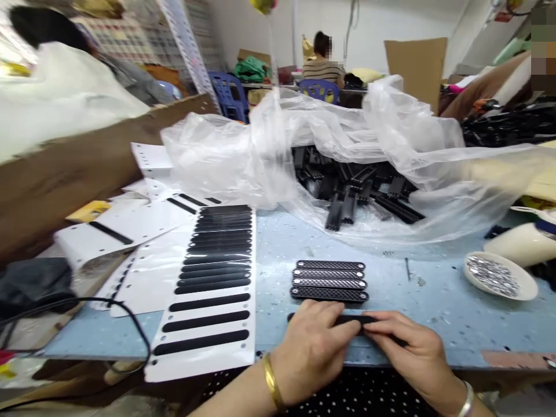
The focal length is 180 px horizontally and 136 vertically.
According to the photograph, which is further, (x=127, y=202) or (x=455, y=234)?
(x=127, y=202)

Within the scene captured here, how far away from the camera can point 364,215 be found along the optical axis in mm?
468

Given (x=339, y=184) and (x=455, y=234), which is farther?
(x=339, y=184)

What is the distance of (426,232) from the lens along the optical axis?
0.362 m

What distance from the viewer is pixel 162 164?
1.985 ft

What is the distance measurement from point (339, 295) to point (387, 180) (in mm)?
491

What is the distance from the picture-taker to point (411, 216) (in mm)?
422

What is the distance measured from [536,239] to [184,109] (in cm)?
124.5

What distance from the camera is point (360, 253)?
1.285ft

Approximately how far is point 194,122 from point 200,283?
61.0cm

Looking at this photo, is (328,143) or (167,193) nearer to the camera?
(328,143)

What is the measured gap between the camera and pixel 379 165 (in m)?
0.557

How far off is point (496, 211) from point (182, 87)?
334.1cm

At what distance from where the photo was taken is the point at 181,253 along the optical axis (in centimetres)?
43.9

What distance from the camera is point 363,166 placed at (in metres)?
0.584

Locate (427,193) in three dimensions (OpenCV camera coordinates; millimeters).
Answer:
(377, -49, 395)

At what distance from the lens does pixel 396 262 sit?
14.26 inches

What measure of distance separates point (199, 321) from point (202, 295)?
1.99 inches

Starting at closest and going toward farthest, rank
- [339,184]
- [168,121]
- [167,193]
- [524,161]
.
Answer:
[524,161]
[339,184]
[167,193]
[168,121]

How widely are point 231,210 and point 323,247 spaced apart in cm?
32.9

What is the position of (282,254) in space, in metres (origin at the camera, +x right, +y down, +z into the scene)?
(0.015, 0.135, 0.417)

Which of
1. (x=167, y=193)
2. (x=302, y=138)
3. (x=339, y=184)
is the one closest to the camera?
(x=339, y=184)

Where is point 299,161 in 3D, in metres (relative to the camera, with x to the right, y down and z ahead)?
(0.076, -0.212, 0.611)
